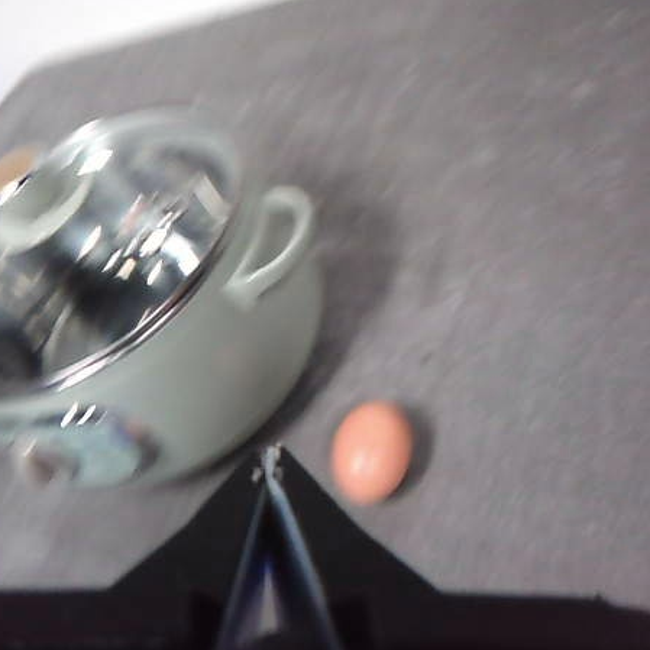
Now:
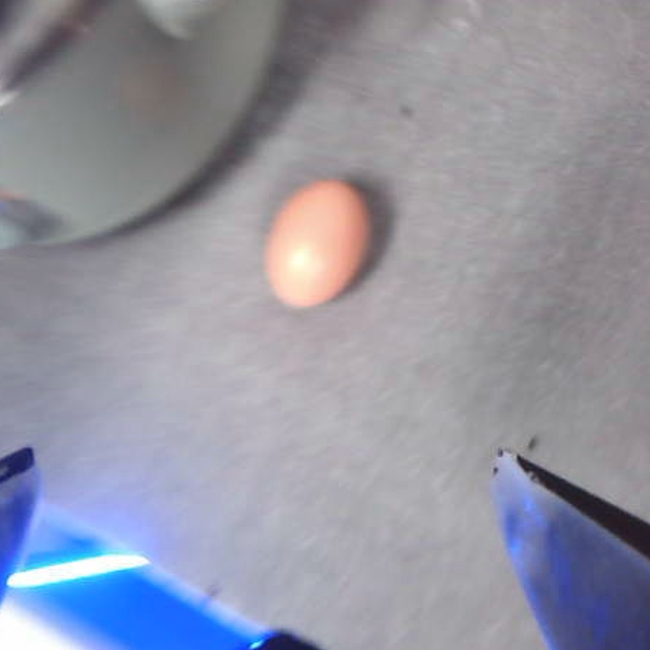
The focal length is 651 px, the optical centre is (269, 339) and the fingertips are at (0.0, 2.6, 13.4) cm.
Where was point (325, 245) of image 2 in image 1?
[378, 453]
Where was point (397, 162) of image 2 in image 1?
[424, 394]
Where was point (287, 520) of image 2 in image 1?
out of view
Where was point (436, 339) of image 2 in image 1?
[487, 522]
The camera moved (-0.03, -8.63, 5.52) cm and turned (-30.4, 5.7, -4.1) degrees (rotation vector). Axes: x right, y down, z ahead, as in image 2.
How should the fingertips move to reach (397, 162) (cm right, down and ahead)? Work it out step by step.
In image 1: (424, 394)
Lens distortion: small
With the camera's turn undone = (424, 394) rotated by (30.4, -5.7, 4.1) degrees = (376, 40)
Disparity in y = 40 - 162 = -122 px
Pixels from centre = 40 - 339 = -299 px
Depth = (focal length * move down - pixels from centre * move ahead) / disparity = (651 * (-8.63) - (-299) * 5.52) / (-122) = (-5618.13 - (-1650.48)) / (-122) = -3967.65 / (-122) = 32.5 cm
Right of the camera = (x - centre x) * depth / focal length = (397 - 269) * 32.5 / 651 = 6.4 cm
Down from the camera = (y - centre y) * depth / focal length = (162 - 339) * 32.5 / 651 = -8.8 cm
Offset = (right, down, depth) - fingertips = (6.4, -8.8, 32.5) - (0.0, 2.6, 13.4) = (6.4, -11.4, 19.1) cm
Is that point where the fingertips would close? no
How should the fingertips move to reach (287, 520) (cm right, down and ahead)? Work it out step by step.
In image 1: out of view, so can't triangulate
Depth by eye: about 30.9 cm
Right of the camera = (x - centre x) * depth / focal length = (287 - 269) * 30.9 / 651 = 0.9 cm
Down from the camera = (y - centre y) * depth / focal length = (520 - 339) * 30.9 / 651 = 8.6 cm
Offset = (right, down, depth) - fingertips = (0.9, 8.6, 30.9) - (0.0, 2.6, 13.4) = (0.9, 6.0, 17.5) cm
Is that point where the fingertips would close? no
